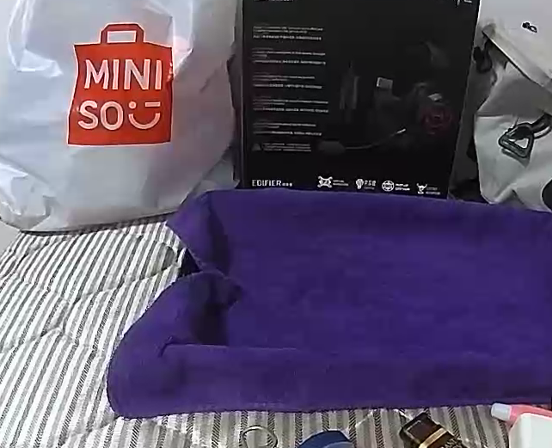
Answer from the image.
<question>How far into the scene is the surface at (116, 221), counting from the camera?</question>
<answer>Approximately 48.5 cm.</answer>
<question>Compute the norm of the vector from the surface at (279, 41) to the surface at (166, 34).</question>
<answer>Just about 10.4 cm.</answer>
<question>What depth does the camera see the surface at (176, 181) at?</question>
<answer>Estimated at 47.2 cm.</answer>
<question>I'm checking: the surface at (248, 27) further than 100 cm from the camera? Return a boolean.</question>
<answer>False</answer>
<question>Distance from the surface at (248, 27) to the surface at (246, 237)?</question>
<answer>I get 19.0 cm.</answer>
